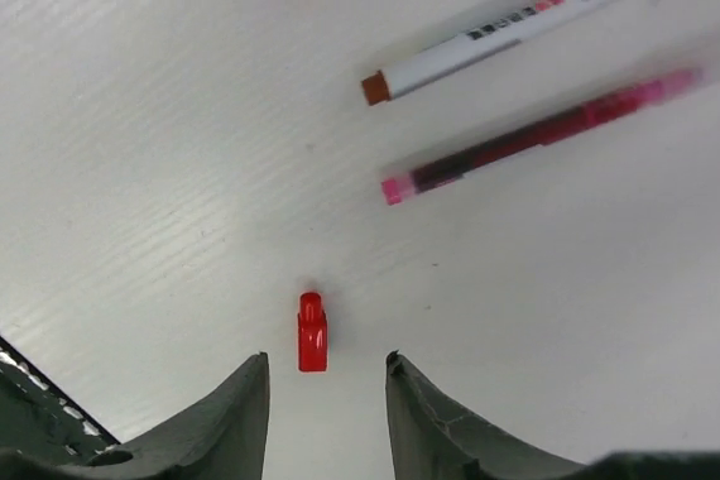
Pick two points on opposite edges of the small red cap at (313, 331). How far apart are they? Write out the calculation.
Real span: about 3.6 cm
Endpoints: (313, 291), (313, 372)
Apparent span = 372 - 291 = 81 px
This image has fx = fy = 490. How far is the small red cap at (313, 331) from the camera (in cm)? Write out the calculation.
Distance from the camera = focal length * real span / apparent span = 490 * 3.6 / 81 = 21.8 cm
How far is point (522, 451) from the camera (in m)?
0.077
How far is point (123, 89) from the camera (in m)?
0.161
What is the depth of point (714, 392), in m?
0.256
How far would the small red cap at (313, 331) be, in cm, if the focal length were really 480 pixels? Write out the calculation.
Distance from the camera = focal length * real span / apparent span = 480 * 3.6 / 81 = 21.3 cm
